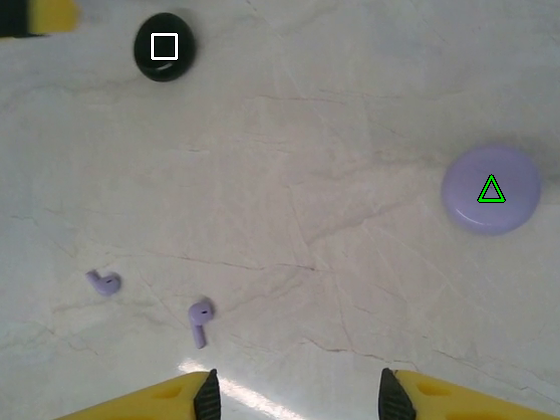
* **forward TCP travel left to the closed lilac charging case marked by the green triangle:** 13.2 cm
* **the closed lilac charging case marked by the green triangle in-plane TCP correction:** 10.3 cm to the right / 0.6 cm up
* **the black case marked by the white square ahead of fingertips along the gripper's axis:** 25.1 cm
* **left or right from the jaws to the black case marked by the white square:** Left
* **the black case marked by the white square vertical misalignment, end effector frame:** 7.4 cm up
